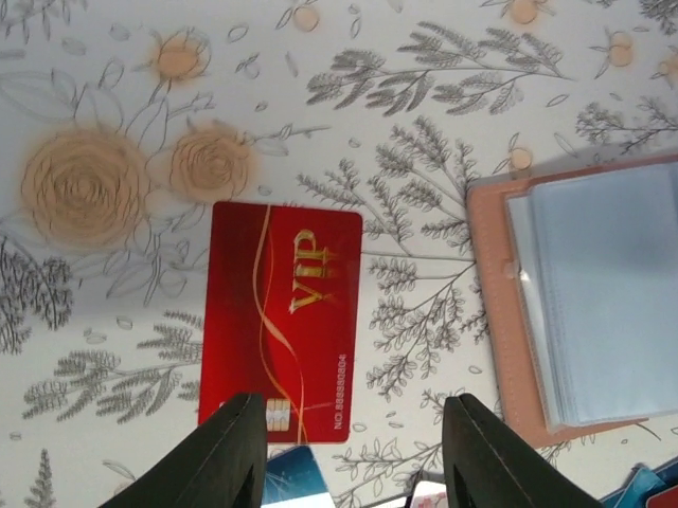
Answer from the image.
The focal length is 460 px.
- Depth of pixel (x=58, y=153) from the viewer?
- around 6.0 inches
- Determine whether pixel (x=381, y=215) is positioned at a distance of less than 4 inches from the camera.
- no
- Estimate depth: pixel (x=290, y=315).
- around 6.5 inches
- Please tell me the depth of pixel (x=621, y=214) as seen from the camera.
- around 7.2 inches
